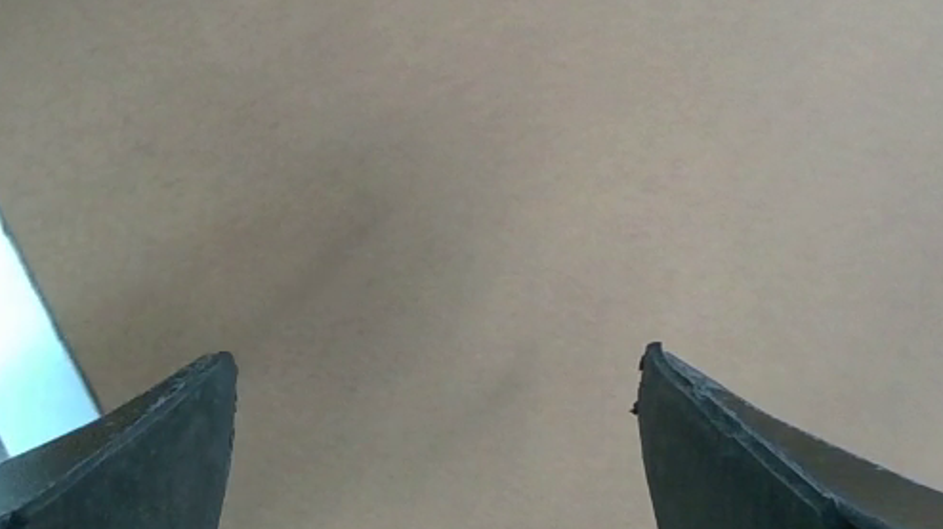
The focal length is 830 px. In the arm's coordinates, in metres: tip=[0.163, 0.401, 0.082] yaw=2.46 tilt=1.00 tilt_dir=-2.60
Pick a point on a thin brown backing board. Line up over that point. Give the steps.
Thin brown backing board: at (586, 92)
Spot straight below the gripper: (343, 354)
Error right in the image ≈ 0.068 m
Error up in the image ≈ 0.068 m
Image right, in the arm's axes = (cos(yaw), sin(yaw)) = (cos(2.46), sin(2.46)) = (-0.777, 0.630)
Image up, in the arm's axes = (-sin(yaw), cos(yaw)) = (-0.630, -0.777)
Move = error right × image right + error up × image up = 0.068 × (-0.777, 0.630) + 0.068 × (-0.630, -0.777) = (-0.096, -0.010) m
Goal = tip + move = (0.163, 0.401) + (-0.096, -0.010) = (0.067, 0.391) m
Distance to move = √((-0.096)² + (-0.010)²) = 0.097 m
Already lined up (within 0.02 m)? 0.097 ≥ 0.02, so no
